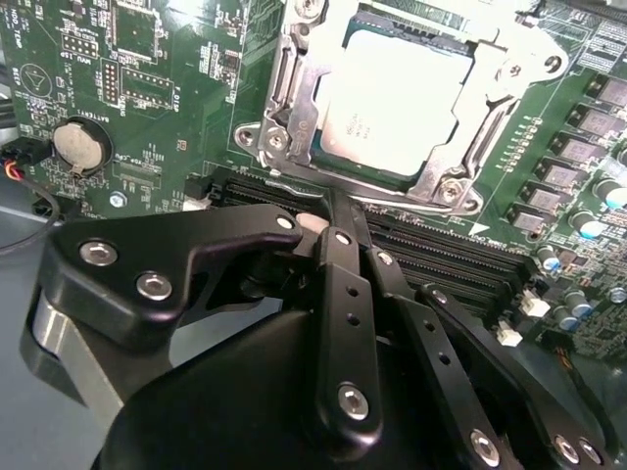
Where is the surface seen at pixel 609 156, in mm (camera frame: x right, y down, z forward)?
(111, -29, 143)

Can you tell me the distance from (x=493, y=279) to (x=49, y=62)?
0.671ft

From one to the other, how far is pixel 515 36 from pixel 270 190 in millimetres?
102

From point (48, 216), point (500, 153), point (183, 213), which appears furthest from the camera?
point (48, 216)

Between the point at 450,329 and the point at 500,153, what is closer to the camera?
the point at 450,329

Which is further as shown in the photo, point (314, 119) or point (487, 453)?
point (314, 119)

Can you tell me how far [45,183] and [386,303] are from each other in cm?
16.7

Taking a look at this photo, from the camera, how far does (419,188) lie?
0.152 m

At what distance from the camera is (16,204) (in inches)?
7.16

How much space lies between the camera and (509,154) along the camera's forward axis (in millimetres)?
147

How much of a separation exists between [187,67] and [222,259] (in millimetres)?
88

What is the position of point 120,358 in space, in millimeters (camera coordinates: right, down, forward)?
(-33, 22, 66)

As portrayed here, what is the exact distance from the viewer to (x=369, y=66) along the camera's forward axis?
5.04 inches

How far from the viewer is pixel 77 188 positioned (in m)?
0.178

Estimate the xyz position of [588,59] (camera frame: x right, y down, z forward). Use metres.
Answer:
(0.091, -0.057, 0.127)

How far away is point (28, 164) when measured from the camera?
0.524 ft

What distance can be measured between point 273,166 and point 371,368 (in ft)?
0.343

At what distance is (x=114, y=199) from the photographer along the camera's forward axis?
176 mm

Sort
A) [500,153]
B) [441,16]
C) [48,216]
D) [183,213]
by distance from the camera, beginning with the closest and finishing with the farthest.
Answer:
[183,213]
[441,16]
[500,153]
[48,216]

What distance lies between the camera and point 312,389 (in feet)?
0.211

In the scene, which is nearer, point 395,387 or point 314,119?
point 395,387

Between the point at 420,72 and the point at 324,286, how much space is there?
0.082 m

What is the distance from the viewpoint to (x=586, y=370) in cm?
19.4
